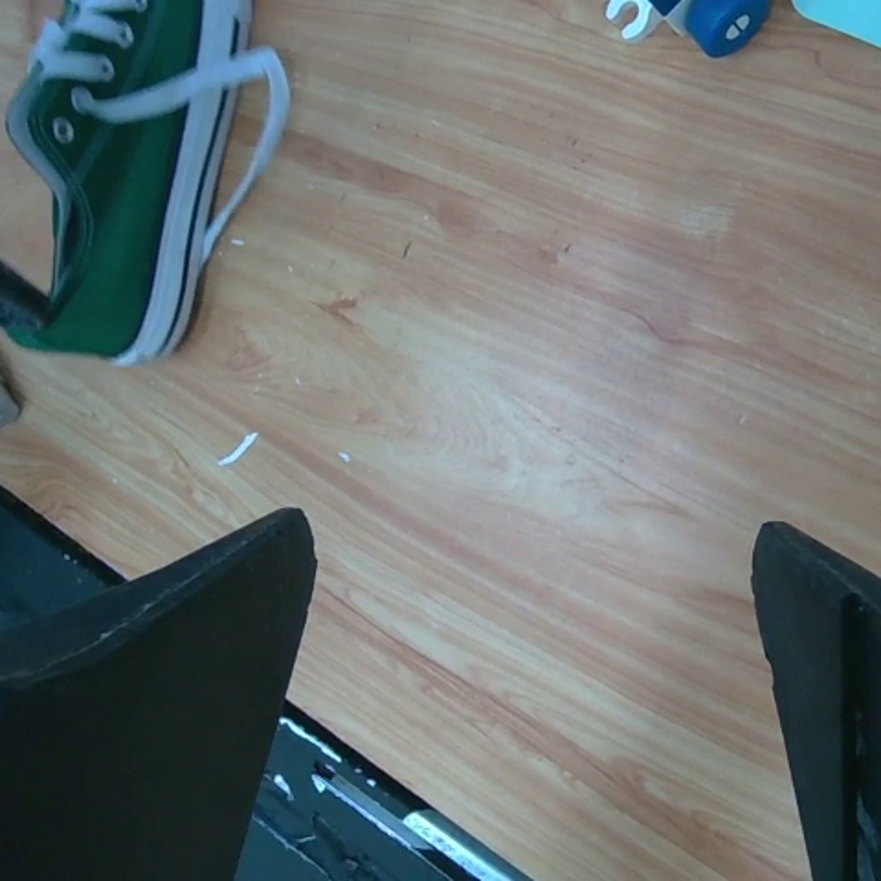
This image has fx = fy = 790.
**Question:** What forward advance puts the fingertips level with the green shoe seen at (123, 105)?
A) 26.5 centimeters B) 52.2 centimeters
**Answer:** A

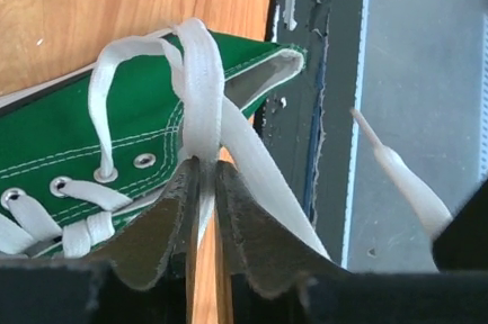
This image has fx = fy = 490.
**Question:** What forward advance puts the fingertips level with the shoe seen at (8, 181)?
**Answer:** 1.4 centimeters

